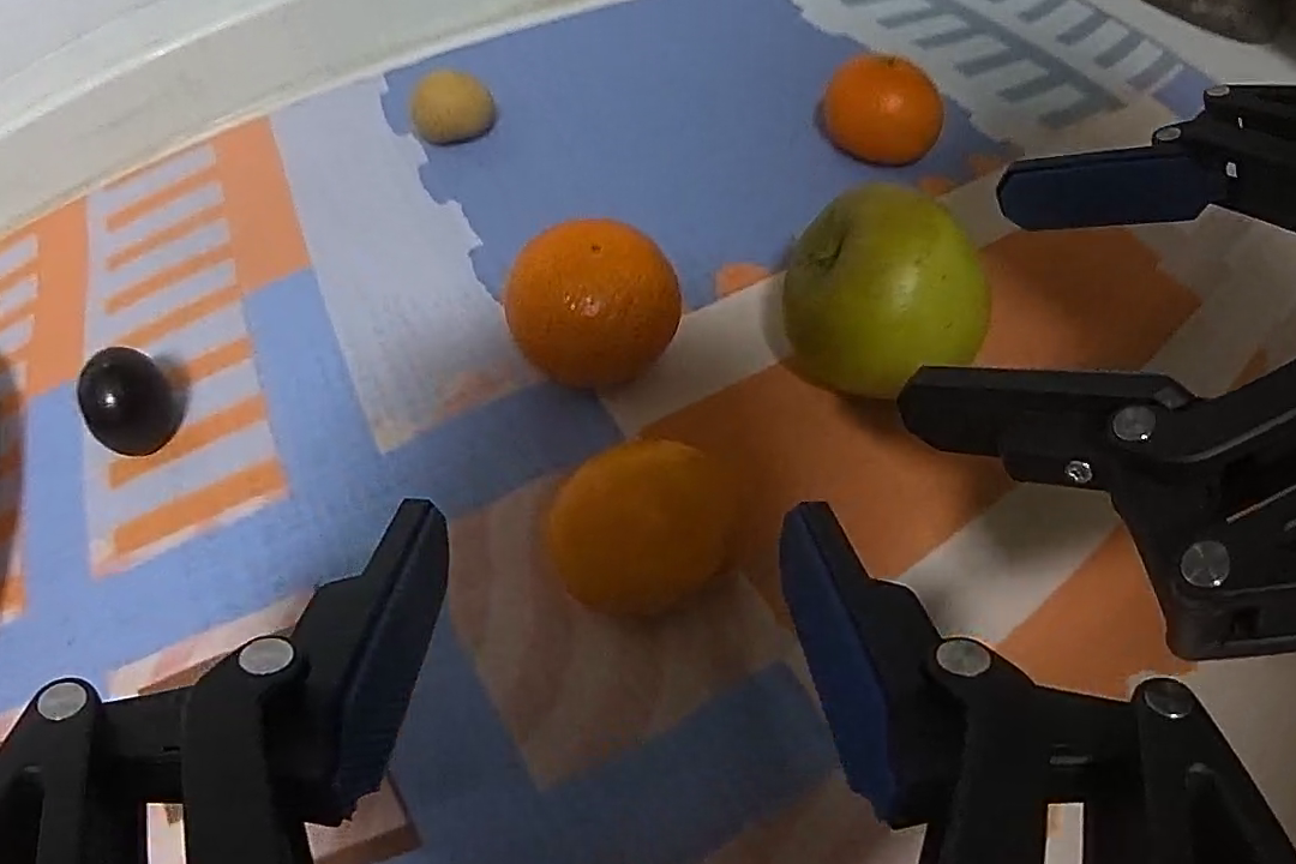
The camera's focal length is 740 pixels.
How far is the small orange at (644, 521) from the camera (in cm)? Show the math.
True size ≈ 3.5 cm
Opposite edges: (619, 618), (667, 437)
Size in the image = √((667 − 619)² + (618 − 437)²) = 187 px
Distance = focal length × true size / size in the image = 740 × 3.5 / 187 = 13.9 cm
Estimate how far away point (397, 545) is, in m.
0.101
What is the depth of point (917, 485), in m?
0.156
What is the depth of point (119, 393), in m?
0.160
